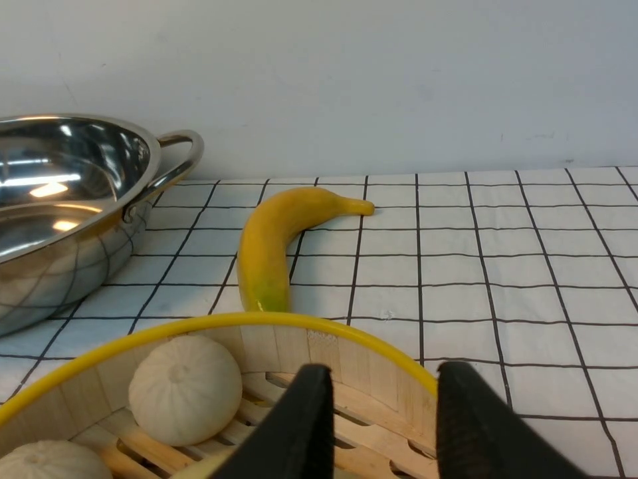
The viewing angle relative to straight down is 59°.
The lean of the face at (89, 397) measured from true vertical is 2°.
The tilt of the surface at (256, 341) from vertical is 2°.
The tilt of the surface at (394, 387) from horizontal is 89°.
